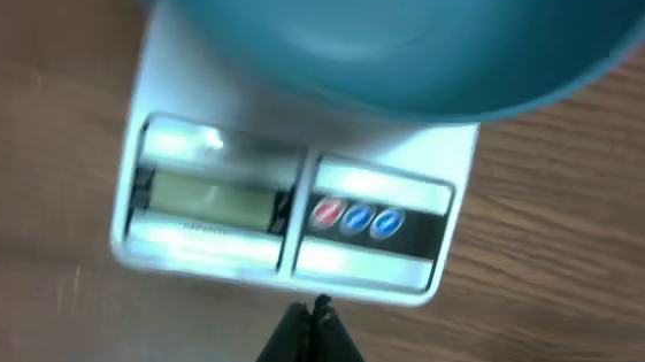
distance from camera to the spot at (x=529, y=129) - 21.0 centimetres
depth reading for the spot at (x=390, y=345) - 19.4 centimetres
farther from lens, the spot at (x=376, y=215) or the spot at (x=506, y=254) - the spot at (x=506, y=254)
